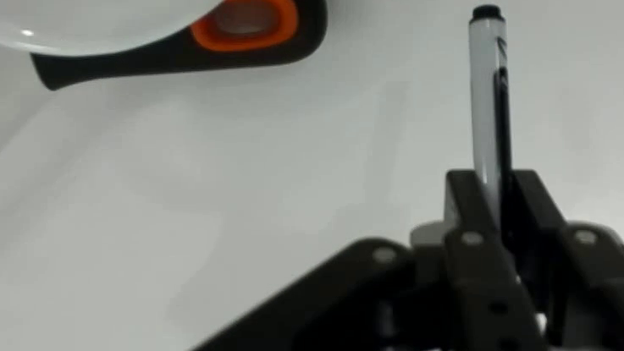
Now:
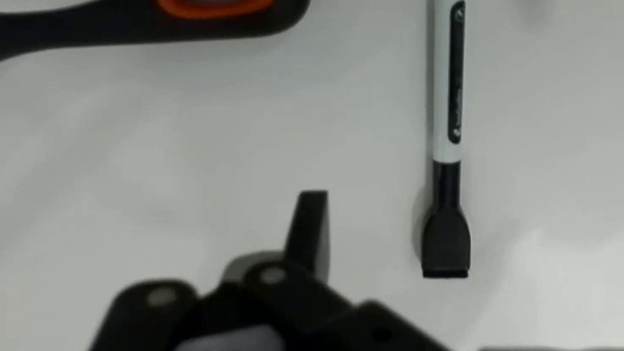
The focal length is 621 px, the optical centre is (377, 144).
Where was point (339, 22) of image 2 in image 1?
[350, 49]
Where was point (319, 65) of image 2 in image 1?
[334, 87]
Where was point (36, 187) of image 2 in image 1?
[85, 198]
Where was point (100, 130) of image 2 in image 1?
[141, 147]
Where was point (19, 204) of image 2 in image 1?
[69, 213]
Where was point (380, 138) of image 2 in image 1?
[388, 149]
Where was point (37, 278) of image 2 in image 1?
[85, 278]
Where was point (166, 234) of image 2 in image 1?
[199, 237]
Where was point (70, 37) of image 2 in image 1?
[119, 69]
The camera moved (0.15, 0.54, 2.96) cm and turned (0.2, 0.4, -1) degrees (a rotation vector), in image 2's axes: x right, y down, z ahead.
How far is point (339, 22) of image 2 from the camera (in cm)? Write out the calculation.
Same point in image 1: (350, 49)
Lens distortion: small
With the camera's turn undone = (350, 49) rotated by (-0.2, -0.4, 1) degrees = (347, 51)
Disparity in y = 51 - 22 = 29 px
Pixels from centre = 51 - 144 = -93 px
Depth = (focal length × move down - pixels from centre × move ahead) / disparity = (621 × 0.54 - (-93) × 2.96) / 29 = (335.34 - (-275.28)) / 29 = 610.62 / 29 = 21.1 cm
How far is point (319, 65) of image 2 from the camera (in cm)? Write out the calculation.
Same point in image 1: (334, 87)
Lens distortion: small
With the camera's turn undone = (334, 87) rotated by (-0.2, -0.4, 1) degrees = (331, 88)
Disparity in y = 88 - 65 = 23 px
Pixels from centre = 88 - 144 = -56 px
Depth = (focal length × move down - pixels from centre × move ahead) / disparity = (621 × 0.54 - (-56) × 2.96) / 23 = (335.34 - (-165.76)) / 23 = 501.1 / 23 = 21.8 cm
